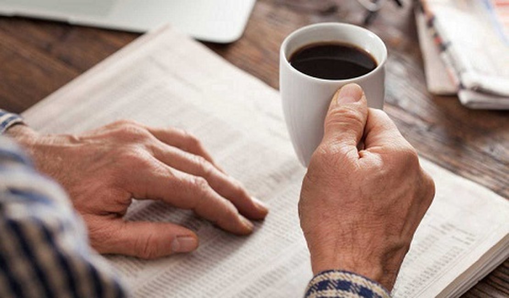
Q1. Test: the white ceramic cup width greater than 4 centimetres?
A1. yes

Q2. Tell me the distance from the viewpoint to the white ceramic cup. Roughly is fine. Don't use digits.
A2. eighty-one centimetres

